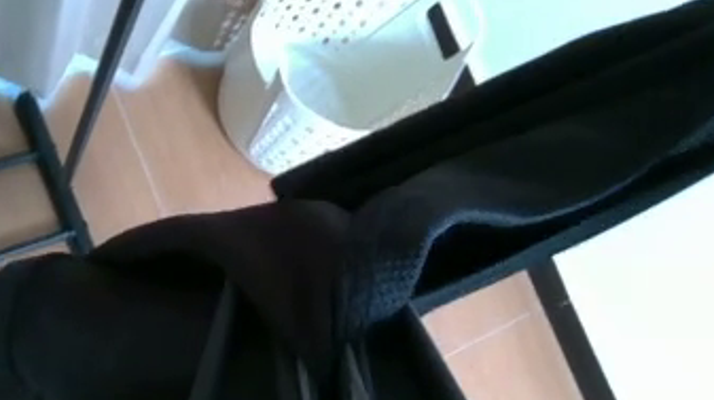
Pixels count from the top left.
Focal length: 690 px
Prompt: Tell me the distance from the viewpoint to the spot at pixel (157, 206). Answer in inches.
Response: 53.0

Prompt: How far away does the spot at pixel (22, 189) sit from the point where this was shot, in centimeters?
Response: 122.1

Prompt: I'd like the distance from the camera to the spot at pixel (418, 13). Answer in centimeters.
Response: 145.0

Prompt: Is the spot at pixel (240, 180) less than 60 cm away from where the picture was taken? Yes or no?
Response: No

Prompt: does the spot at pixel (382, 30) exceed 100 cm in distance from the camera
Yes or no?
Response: Yes

